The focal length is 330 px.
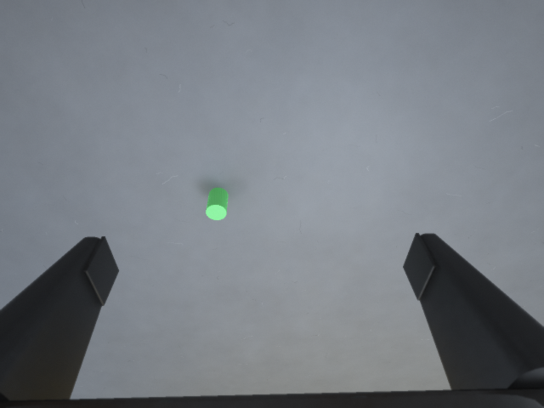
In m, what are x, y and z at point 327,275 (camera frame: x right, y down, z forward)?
(0.057, 0.073, 0.339)

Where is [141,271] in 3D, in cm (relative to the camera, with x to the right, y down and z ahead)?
(-12.7, 6.6, 32.3)

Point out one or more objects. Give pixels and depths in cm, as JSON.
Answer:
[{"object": "cap", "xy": [217, 204], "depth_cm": 24.7}]

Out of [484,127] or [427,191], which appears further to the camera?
[427,191]

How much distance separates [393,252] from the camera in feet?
1.052

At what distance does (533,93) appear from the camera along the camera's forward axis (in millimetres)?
224

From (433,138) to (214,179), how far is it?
0.166 meters

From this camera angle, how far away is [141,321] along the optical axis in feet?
1.243

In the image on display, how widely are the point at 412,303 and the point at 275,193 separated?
22.7 cm

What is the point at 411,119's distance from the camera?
232 millimetres

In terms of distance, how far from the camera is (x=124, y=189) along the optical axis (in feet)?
0.855

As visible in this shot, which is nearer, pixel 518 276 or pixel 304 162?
pixel 304 162

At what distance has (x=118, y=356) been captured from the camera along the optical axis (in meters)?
0.427

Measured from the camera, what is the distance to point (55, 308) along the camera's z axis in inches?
3.18

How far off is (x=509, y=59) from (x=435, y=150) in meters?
0.070

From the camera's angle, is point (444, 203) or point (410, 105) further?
point (444, 203)

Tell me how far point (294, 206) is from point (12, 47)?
8.35 inches

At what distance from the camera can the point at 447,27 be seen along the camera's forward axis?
19.5 cm
